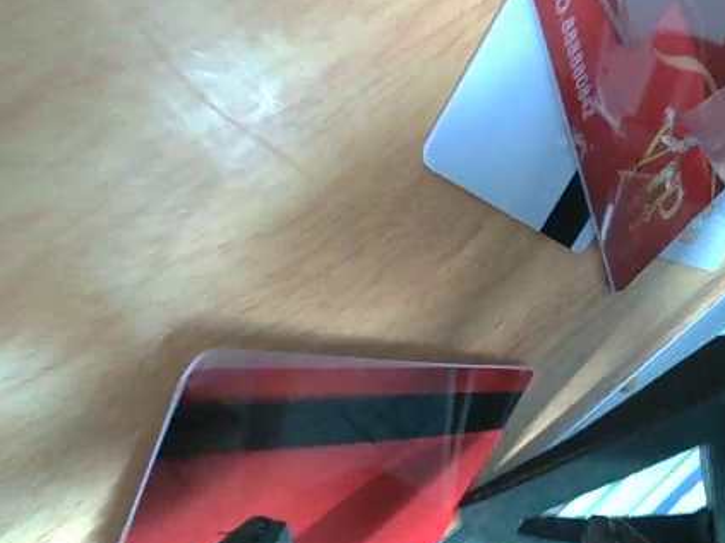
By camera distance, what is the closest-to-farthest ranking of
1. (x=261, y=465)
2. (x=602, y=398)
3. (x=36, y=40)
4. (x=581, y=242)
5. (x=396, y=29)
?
(x=36, y=40) < (x=396, y=29) < (x=261, y=465) < (x=581, y=242) < (x=602, y=398)

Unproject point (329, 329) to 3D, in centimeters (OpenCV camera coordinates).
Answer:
(-0.5, 1.0, 11.0)

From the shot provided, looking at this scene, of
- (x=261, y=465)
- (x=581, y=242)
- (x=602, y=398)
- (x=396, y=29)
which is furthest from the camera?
(x=602, y=398)

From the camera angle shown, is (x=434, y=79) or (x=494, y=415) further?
(x=494, y=415)

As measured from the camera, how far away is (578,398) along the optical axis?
17.1cm

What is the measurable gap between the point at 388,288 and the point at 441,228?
0.01m

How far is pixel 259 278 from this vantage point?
98mm

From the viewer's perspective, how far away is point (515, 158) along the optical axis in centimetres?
11.4

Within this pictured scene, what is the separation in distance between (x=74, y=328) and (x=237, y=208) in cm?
2.5

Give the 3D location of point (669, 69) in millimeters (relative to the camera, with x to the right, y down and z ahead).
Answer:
(58, -38, 124)

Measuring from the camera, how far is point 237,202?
90 millimetres

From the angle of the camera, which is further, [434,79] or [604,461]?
[604,461]

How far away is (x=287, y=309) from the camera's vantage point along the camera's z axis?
103 mm

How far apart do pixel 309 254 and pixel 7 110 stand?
4.2cm

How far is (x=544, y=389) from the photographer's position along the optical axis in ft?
0.52

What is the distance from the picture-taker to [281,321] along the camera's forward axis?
104 millimetres

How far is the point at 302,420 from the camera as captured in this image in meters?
0.12

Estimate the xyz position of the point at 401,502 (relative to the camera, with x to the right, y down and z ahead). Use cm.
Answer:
(0.9, 5.1, 14.5)

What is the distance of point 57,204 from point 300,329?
4.1 centimetres

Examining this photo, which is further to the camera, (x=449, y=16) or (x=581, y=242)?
(x=581, y=242)

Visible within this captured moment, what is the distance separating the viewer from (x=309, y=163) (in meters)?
0.09

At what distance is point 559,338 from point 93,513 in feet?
0.33

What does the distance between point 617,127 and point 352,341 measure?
2.52 inches
